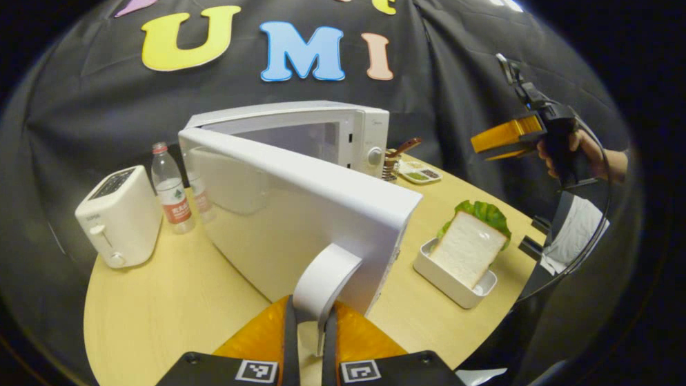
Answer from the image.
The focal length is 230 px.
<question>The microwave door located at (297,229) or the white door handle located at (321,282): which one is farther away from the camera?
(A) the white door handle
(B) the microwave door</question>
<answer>(B)</answer>
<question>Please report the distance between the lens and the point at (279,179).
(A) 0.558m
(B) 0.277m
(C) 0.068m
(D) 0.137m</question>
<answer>(D)</answer>
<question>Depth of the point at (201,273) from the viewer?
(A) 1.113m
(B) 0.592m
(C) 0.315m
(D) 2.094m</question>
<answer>(C)</answer>
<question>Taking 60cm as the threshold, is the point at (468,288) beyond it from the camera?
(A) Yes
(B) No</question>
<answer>(B)</answer>
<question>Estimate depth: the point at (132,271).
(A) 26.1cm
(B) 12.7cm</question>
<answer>(A)</answer>
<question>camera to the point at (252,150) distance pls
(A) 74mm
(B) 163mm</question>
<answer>(B)</answer>
